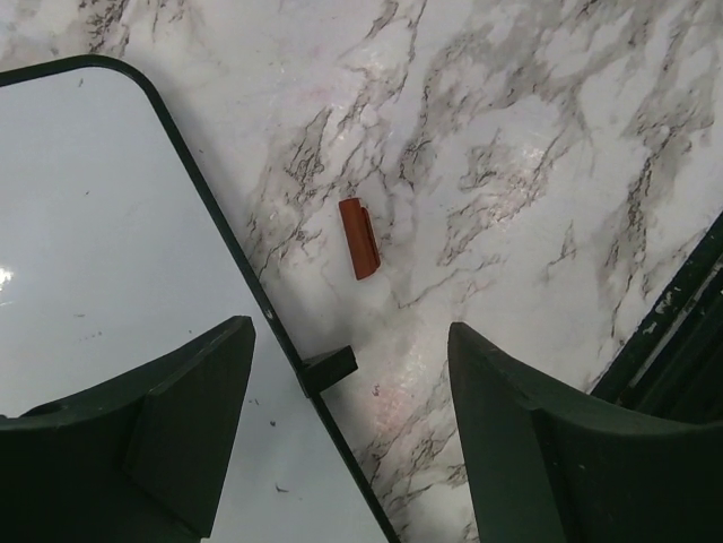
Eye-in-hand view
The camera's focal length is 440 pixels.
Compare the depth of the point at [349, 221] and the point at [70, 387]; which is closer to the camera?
the point at [70, 387]
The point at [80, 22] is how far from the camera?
22.0 cm
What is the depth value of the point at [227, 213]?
23.6 cm
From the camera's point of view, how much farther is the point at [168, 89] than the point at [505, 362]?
12.1 cm
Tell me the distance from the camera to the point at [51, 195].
18.7 cm
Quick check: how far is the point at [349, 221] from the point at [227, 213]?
6.6 cm
